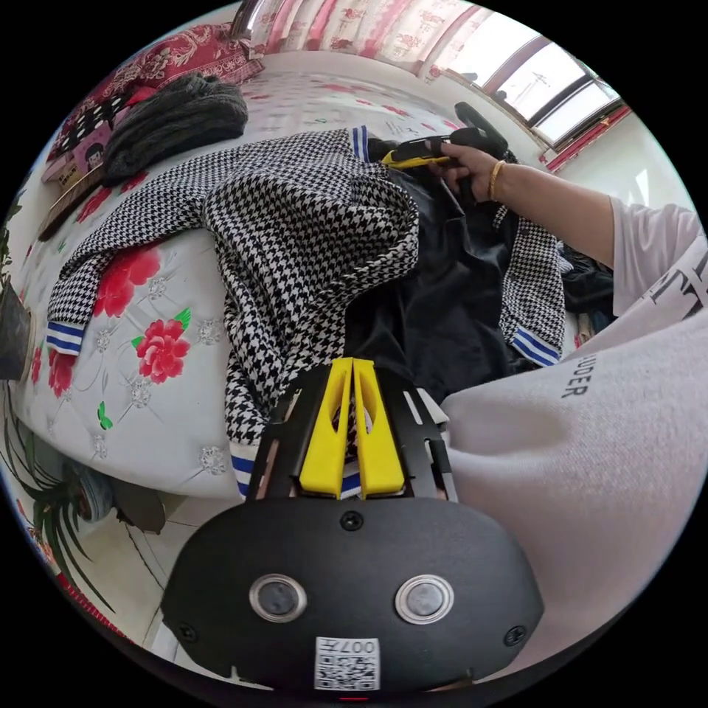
From the look of it, the spot at pixel (186, 457) is 16.7 centimeters from the camera.
The distance from the spot at pixel (479, 289) to the spot at pixel (209, 480) is 46.5 centimeters.
The camera sees the spot at pixel (181, 413) at a depth of 17.7 centimeters.
The distance from the camera to the spot at pixel (209, 480) is 16.9 centimeters.
Checking the spot at pixel (479, 289) against the spot at pixel (265, 335), the one with less depth is the spot at pixel (265, 335).
